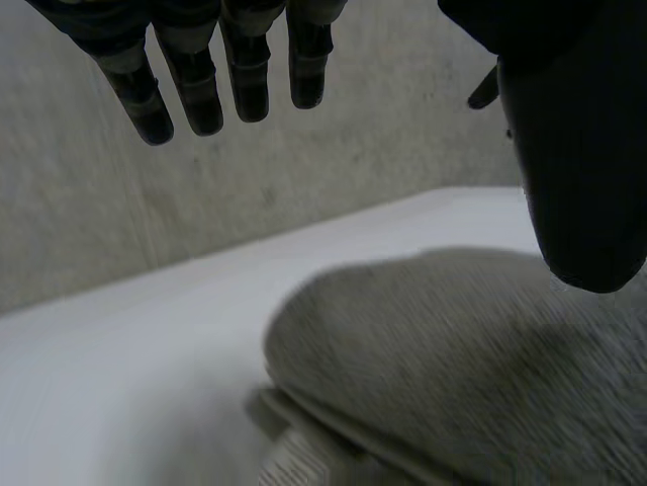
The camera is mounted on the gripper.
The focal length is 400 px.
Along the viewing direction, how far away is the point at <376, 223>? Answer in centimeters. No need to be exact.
Approx. 67 centimeters
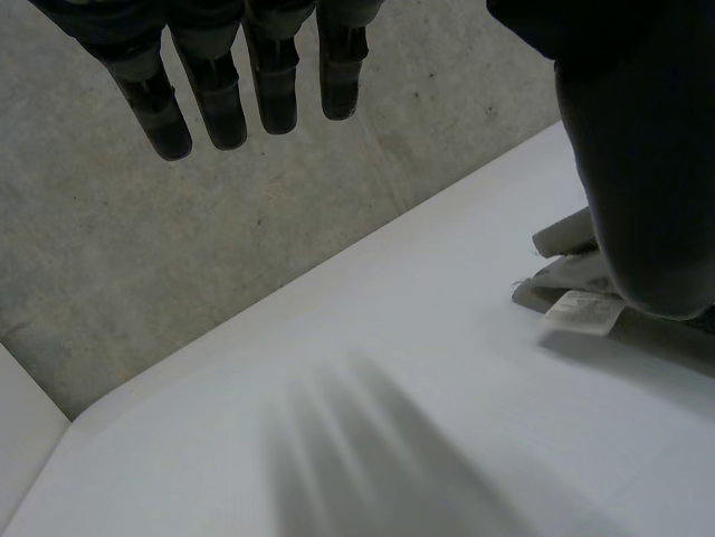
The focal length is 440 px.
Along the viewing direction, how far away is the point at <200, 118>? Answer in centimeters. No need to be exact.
Approx. 59 centimeters
